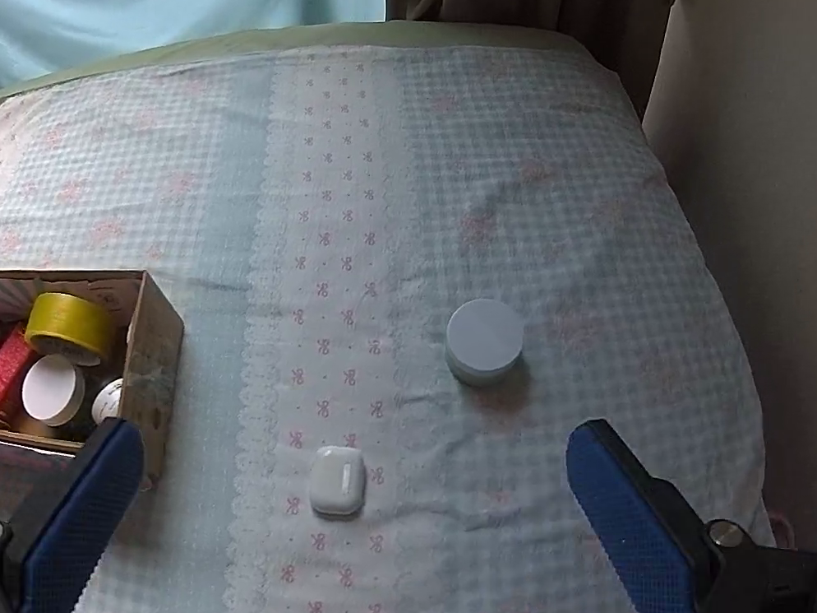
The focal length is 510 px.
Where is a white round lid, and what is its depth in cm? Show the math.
Location: (484, 333)
Endpoints: (484, 299), (484, 383)
Size in pixels = 383 - 299 = 84 px
Physical size ~ 7.4 cm
Depth = focal length * physical size / size in pixels = 510 * 7.4 / 84 = 44.9 cm
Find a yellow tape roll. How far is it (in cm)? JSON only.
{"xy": [69, 326], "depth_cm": 40.9}
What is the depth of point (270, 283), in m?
0.51
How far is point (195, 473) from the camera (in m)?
0.42
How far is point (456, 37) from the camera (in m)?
0.71
